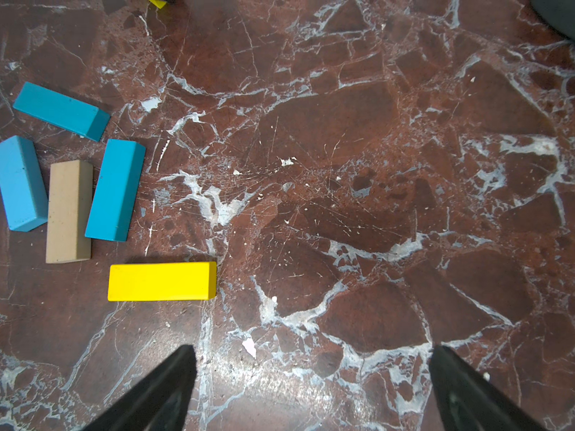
At its longest, the short yellow block near (183, 280) measures roughly 9.5 cm.
The object referred to as the tan bar is roughly 9.1 cm long.
